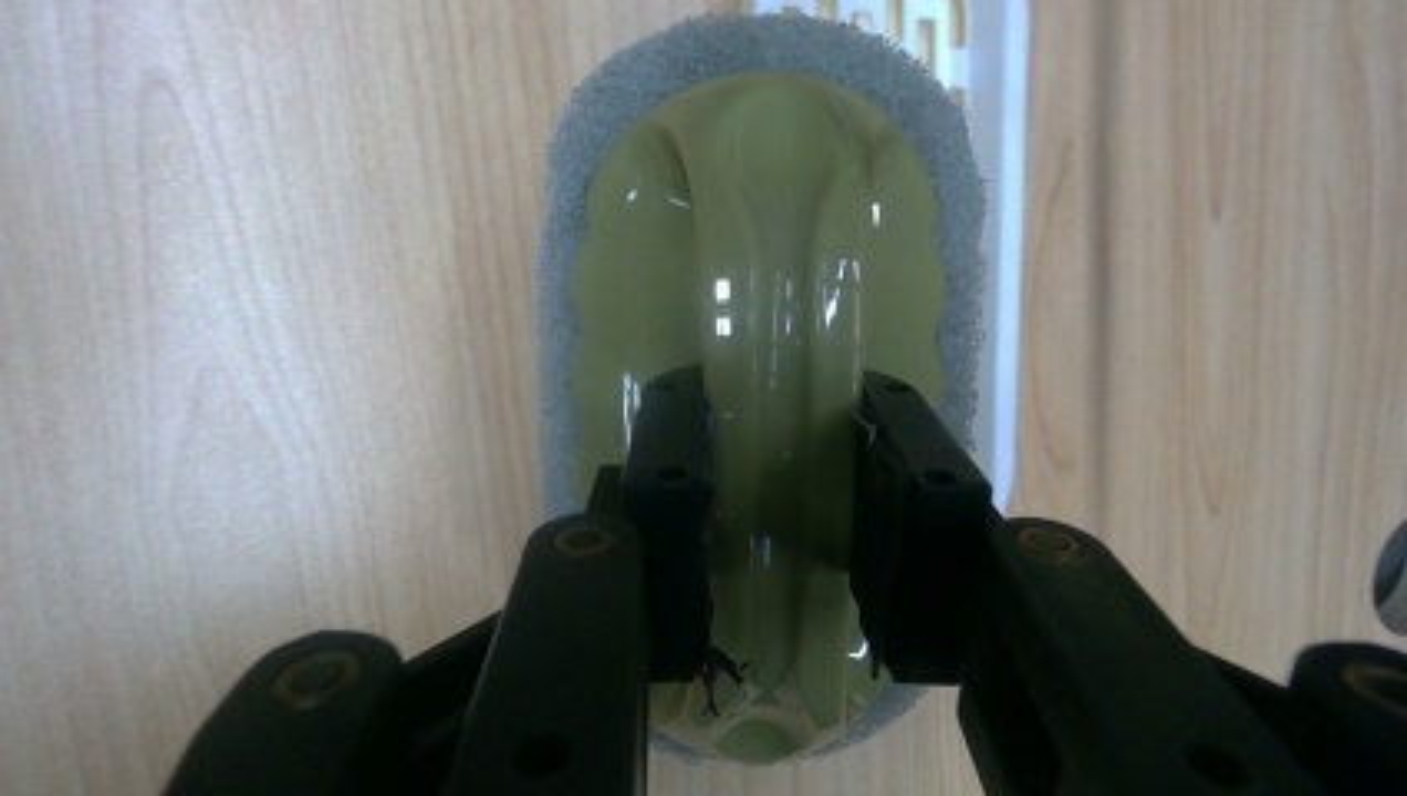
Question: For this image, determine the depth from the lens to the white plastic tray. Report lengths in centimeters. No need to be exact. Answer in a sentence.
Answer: The photo places the white plastic tray at a depth of 20 centimetres.

